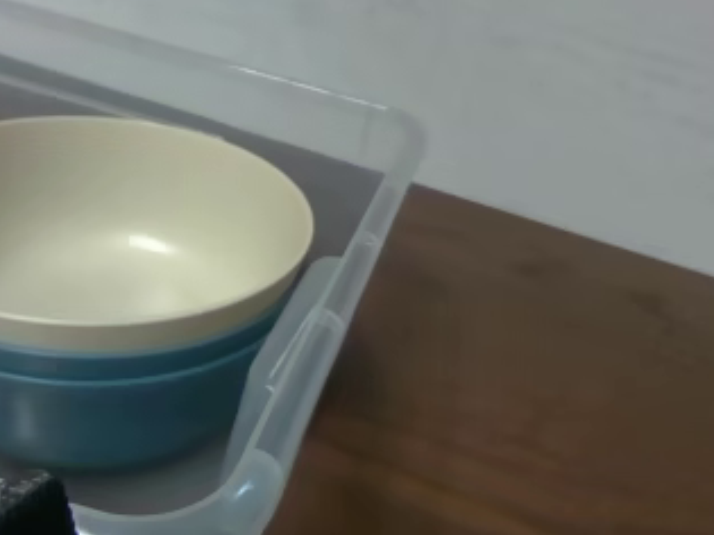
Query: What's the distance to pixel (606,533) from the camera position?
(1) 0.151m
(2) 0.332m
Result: (2)
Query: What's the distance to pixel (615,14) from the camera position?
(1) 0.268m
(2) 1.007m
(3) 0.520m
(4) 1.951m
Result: (3)
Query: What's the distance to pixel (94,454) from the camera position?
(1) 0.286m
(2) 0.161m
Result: (1)
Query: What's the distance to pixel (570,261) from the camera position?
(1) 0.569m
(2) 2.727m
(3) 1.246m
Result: (1)
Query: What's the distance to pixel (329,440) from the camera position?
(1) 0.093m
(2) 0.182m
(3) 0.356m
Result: (3)
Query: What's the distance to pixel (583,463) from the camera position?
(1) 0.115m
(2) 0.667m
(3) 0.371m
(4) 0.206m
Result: (3)
